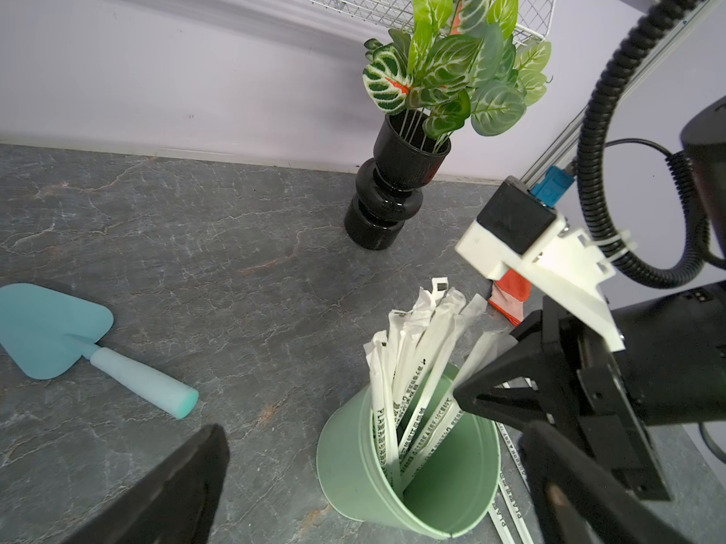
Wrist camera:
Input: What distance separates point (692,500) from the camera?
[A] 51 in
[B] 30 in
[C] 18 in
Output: C
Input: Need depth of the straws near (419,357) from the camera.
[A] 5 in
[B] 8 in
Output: B
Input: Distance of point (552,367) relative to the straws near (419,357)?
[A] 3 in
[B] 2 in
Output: A
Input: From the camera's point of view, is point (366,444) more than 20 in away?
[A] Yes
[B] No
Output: B
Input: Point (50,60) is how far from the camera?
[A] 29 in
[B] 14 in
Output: B
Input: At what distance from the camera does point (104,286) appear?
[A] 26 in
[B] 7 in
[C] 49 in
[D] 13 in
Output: D
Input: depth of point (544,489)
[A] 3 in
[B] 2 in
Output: A
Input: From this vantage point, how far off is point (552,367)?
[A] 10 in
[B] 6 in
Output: B
